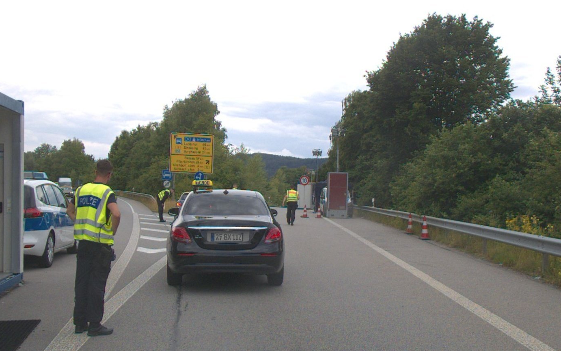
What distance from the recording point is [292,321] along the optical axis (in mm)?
7605

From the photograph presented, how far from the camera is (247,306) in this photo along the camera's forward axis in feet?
28.2

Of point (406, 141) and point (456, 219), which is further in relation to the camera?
point (406, 141)

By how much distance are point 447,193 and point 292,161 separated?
1837 centimetres

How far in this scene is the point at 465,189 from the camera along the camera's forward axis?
22755mm

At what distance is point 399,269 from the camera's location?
508 inches

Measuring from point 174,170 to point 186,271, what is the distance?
41.5 metres

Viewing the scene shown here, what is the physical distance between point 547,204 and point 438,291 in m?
9.40

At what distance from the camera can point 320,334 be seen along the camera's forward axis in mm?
6953

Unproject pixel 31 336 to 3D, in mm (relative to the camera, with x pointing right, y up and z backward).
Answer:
(-2522, -1554, -6570)

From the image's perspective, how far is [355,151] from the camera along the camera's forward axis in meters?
60.0

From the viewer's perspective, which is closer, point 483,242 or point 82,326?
point 82,326

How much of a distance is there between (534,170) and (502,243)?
403 centimetres

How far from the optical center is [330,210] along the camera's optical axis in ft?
132

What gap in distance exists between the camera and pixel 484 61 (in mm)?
40997

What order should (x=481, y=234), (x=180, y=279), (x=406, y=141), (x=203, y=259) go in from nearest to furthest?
(x=203, y=259), (x=180, y=279), (x=481, y=234), (x=406, y=141)

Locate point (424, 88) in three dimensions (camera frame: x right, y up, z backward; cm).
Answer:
(934, 536, -4289)

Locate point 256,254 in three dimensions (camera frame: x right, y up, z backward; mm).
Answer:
(-335, -1061, -9254)

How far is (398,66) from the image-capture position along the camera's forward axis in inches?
1582

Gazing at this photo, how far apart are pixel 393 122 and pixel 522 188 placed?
22078mm

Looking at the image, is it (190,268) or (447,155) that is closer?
(190,268)

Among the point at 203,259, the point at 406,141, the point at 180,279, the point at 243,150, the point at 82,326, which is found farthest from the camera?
the point at 243,150

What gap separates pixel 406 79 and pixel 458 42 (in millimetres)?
3930
